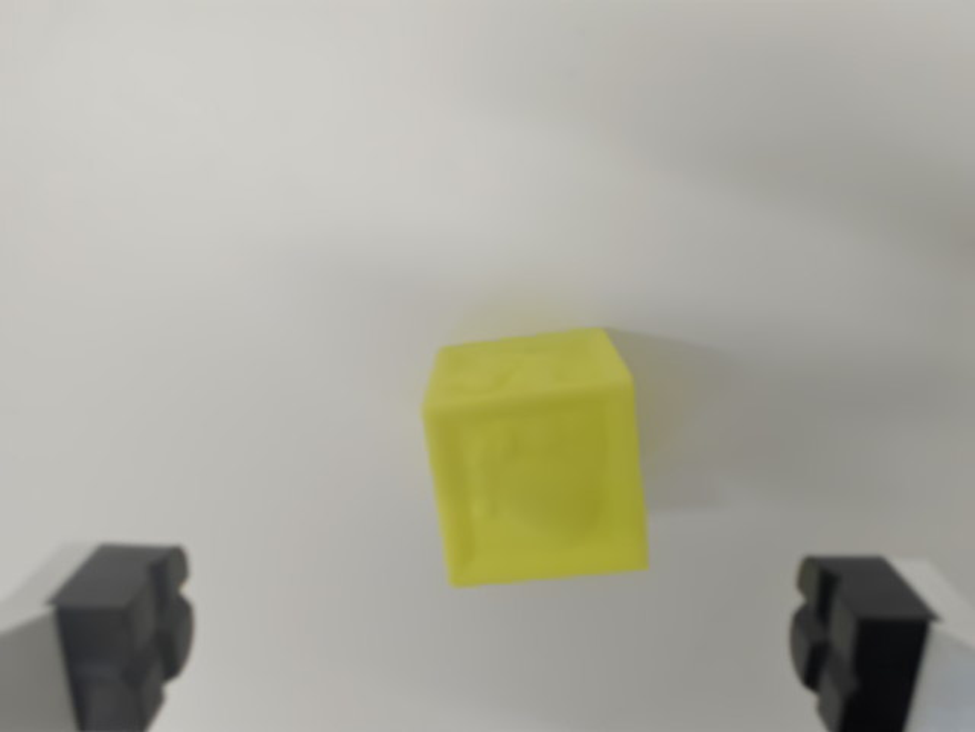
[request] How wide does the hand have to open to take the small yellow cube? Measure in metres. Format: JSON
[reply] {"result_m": 0.053}
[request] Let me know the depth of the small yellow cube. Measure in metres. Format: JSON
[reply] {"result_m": 0.197}
